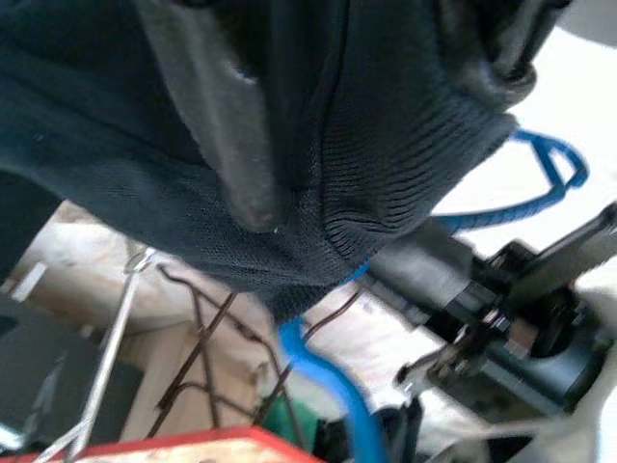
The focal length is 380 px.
Question: Need to know if the spot at pixel column 106, row 149 is further from the camera than the spot at pixel column 138, row 448.
Answer: no

Question: If you measured from the camera, would the spot at pixel column 164, row 208 or the spot at pixel column 236, row 185 be closer?
Answer: spot at pixel column 236, row 185

Question: For the log: distance between the spot at pixel column 138, row 448 and the spot at pixel column 84, row 173? Answer in inches.
Answer: 27.2

Question: Please report the distance between the lens and the spot at pixel column 184, row 185. Answer in inches.
Answer: 4.3

Question: Between the spot at pixel column 95, row 171 and the spot at pixel column 236, row 185, how far is it? Answer in inches.
Answer: 2.3

